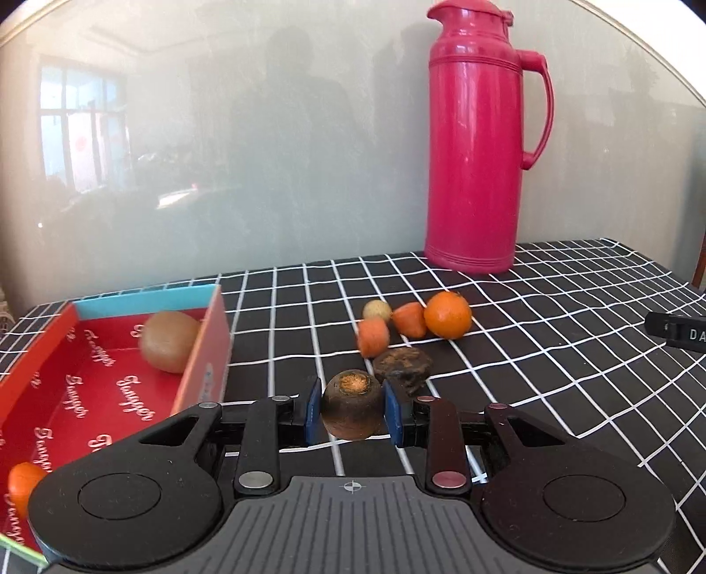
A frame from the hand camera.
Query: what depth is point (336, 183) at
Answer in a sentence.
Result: By my estimate, point (336, 183) is 17.8 in from the camera.
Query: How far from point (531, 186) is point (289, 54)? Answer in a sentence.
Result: Point (289, 54) and point (531, 186) sit about 18.0 in from each other.
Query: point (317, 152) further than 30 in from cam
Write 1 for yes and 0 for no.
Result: 0
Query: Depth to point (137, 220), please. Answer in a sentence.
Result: In this image, the depth of point (137, 220) is roughly 16.2 in.
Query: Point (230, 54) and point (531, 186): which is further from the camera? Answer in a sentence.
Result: When point (230, 54) and point (531, 186) are compared by camera distance, the farther is point (531, 186).
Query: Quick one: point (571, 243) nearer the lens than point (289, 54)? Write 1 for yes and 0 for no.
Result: 0
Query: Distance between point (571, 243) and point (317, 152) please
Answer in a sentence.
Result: Point (571, 243) and point (317, 152) are 19.8 in apart.
